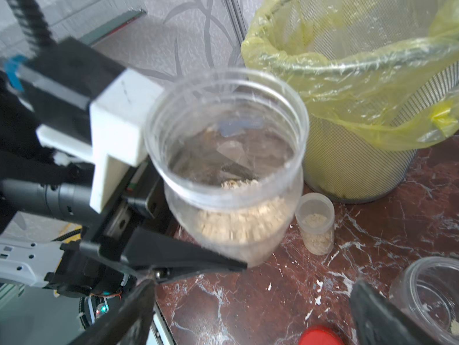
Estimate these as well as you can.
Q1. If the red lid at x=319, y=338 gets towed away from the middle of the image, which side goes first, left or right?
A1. right

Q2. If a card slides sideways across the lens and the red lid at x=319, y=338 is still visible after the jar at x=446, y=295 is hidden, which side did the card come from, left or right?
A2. right

